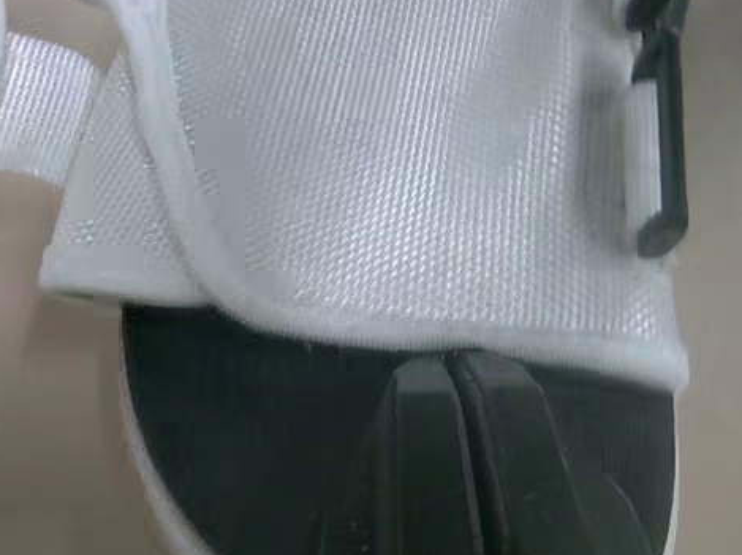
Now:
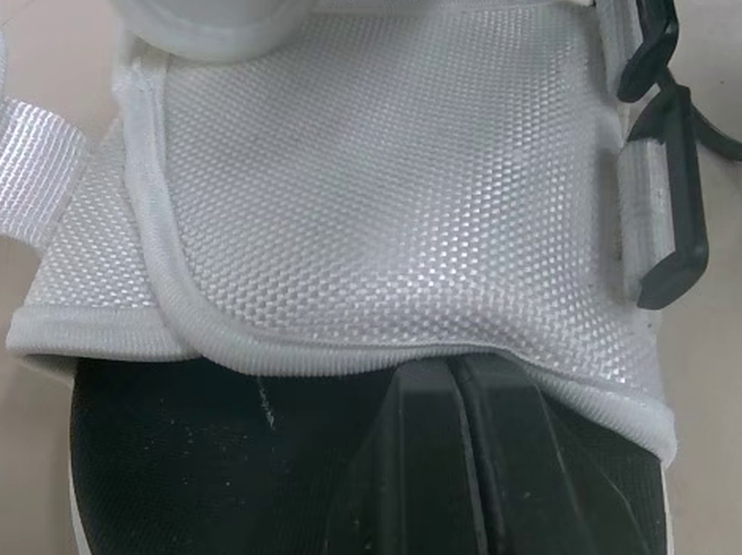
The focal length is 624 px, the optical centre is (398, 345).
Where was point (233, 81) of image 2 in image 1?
[240, 12]
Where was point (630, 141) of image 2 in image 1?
[632, 82]
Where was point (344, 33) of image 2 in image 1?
out of view
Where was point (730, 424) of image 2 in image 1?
[712, 337]
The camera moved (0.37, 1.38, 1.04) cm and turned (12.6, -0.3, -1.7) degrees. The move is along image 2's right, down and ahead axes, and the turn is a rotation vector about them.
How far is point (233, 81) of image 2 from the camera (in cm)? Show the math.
In image 1: (240, 12)
Lens distortion: small
Without the rotation = (240, 12) rotated by (-12.6, 0.3, 1.7) degrees = (264, 168)
Parallax in y = 168 − 81 = 87 px
Pixels from centre = 168 − 345 = -177 px
Depth = (focal length × move down − pixels from centre × move ahead) ÷ parallax = (624 × 1.38 − (-177) × 1.04) ÷ 87 = (861.12 − (-184.08)) ÷ 87 = 1045.2 ÷ 87 = 12.0 cm
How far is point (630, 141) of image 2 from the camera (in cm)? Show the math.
In image 1: (632, 82)
Lens distortion: small
Without the rotation = (632, 82) rotated by (-12.6, 0.3, 1.7) degrees = (626, 238)
Parallax in y = 238 − 141 = 97 px
Pixels from centre = 238 − 345 = -107 px
Depth = (focal length × move down − pixels from centre × move ahead) ÷ parallax = (624 × 1.38 − (-107) × 1.04) ÷ 97 = (861.12 − (-111.28)) ÷ 97 = 972.4 ÷ 97 = 10.0 cm
